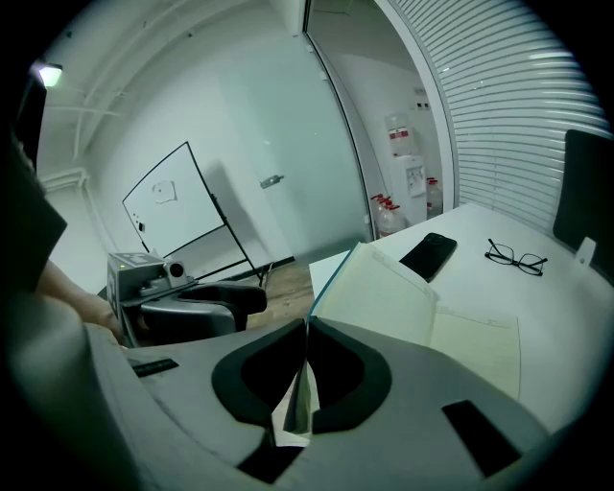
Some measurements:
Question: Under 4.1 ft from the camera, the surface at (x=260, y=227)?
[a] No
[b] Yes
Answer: [a] No

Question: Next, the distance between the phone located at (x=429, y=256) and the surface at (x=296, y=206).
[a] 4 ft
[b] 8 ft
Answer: [a] 4 ft

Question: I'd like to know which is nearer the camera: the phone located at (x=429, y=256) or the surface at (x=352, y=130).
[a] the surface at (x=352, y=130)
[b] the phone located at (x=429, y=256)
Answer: [b] the phone located at (x=429, y=256)

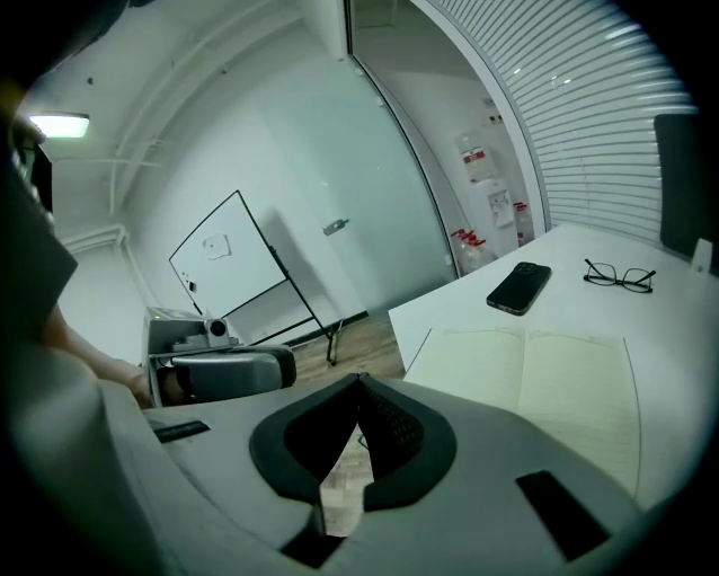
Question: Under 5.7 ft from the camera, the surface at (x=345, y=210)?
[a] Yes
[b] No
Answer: [a] Yes

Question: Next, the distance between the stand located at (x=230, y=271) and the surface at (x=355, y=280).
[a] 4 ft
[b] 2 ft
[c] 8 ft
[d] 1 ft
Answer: [a] 4 ft

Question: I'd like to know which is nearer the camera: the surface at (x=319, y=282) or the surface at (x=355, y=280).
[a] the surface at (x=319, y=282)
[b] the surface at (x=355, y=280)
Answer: [b] the surface at (x=355, y=280)

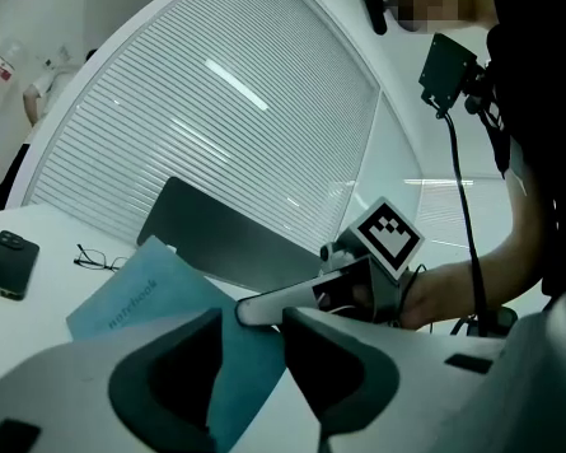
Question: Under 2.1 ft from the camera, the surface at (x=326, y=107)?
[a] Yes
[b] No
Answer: [b] No

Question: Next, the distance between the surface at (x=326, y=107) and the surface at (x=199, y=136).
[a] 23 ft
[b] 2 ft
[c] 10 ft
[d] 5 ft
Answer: [b] 2 ft

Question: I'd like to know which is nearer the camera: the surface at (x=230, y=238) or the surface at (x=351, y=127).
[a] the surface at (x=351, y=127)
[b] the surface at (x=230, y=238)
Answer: [b] the surface at (x=230, y=238)

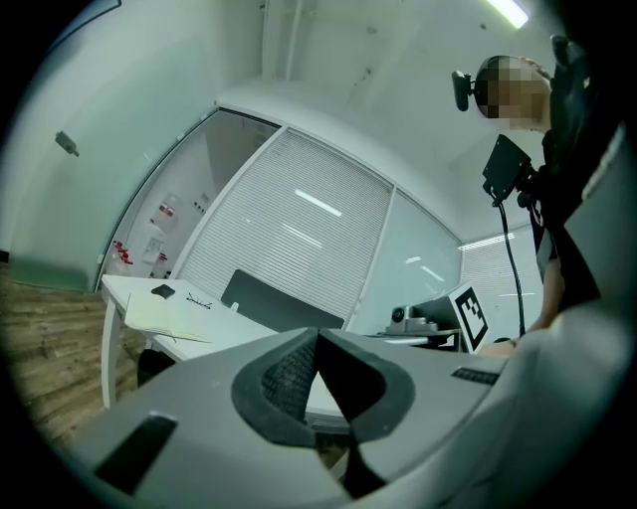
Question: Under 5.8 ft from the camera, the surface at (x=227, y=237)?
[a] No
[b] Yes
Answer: [b] Yes

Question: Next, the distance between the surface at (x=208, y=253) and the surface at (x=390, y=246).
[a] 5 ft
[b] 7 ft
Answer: [a] 5 ft

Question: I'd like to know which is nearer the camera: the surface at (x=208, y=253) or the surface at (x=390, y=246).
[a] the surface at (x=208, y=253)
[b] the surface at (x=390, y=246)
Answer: [a] the surface at (x=208, y=253)

